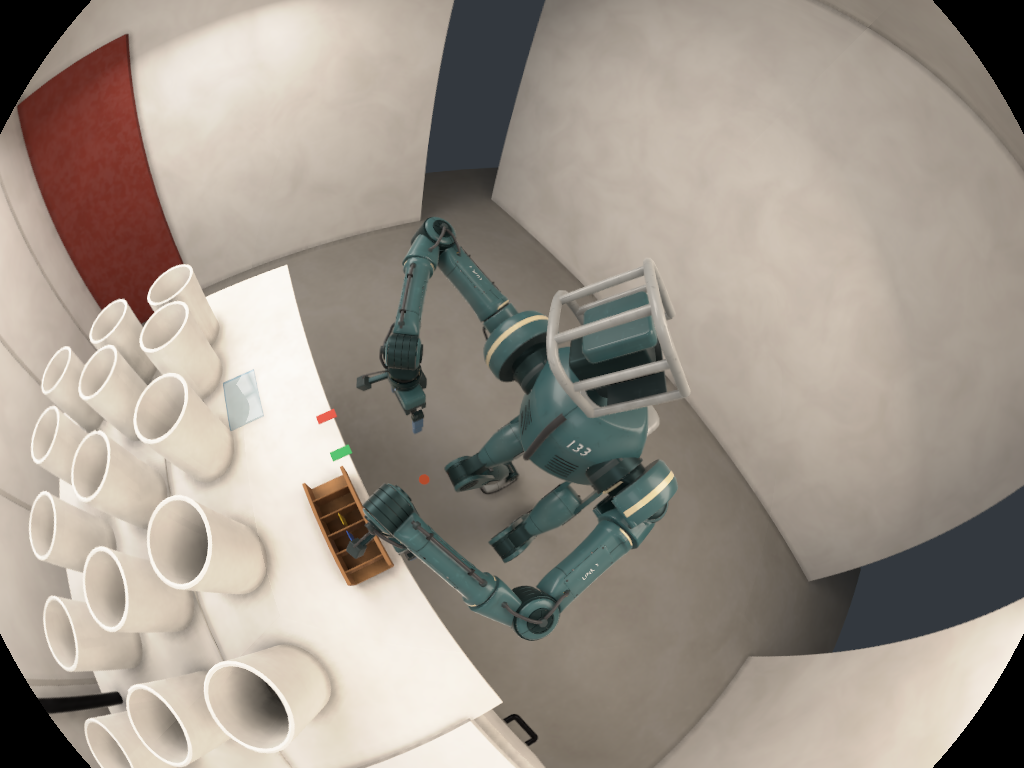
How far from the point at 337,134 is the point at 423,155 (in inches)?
27.76

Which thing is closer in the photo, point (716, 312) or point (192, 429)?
point (192, 429)

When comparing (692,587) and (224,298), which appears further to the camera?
(692,587)

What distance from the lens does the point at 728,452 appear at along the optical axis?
201.3 cm

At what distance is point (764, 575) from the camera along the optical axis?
1.56 m

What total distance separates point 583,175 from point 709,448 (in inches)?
83.02

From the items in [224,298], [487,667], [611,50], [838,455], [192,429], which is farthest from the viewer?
[611,50]

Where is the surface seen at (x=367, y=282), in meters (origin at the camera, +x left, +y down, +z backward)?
(0.978, -0.687, -2.114)

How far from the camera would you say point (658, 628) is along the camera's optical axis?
131.3 centimetres

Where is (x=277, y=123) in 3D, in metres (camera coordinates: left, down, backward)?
(1.413, -1.570, -1.295)

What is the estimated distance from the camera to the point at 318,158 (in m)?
1.67

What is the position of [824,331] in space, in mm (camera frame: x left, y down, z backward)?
(-1610, -271, -1236)

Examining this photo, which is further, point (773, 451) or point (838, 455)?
point (773, 451)

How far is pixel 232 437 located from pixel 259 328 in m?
0.41

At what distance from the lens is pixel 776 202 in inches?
47.20

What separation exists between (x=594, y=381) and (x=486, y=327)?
348 mm

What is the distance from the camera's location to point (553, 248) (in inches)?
107.07

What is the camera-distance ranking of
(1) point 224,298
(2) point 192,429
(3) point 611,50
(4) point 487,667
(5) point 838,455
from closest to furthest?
(2) point 192,429 < (1) point 224,298 < (4) point 487,667 < (5) point 838,455 < (3) point 611,50

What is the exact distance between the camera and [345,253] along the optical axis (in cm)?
223.2

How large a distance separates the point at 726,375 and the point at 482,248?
79.41 inches

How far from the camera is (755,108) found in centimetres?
101.4

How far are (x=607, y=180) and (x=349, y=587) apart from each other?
253.0cm

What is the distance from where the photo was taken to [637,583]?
1439 mm
